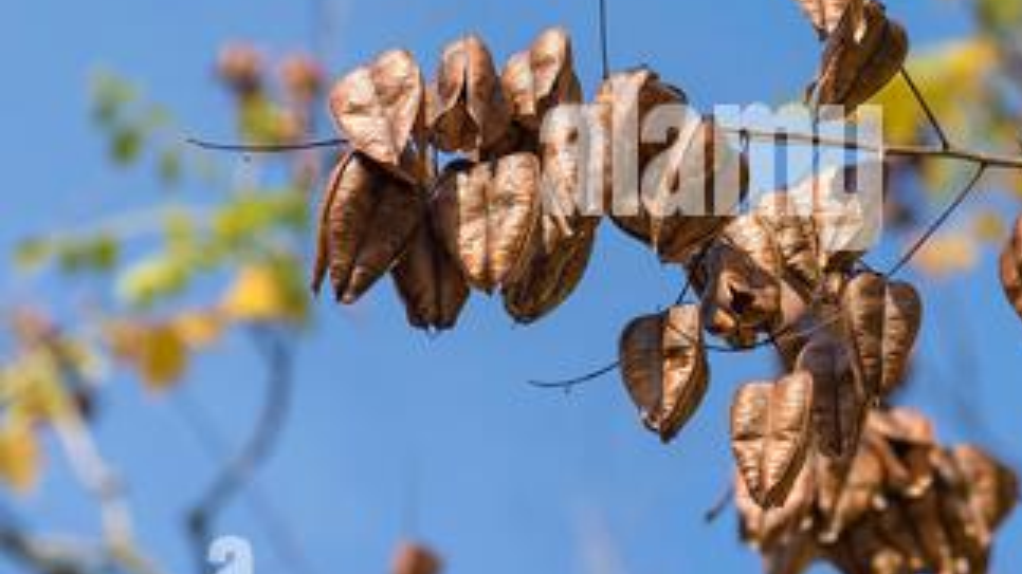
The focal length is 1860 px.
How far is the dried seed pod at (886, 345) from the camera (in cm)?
257.4
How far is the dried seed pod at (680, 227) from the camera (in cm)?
254.9
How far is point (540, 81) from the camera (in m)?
2.652
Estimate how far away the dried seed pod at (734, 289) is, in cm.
259.0
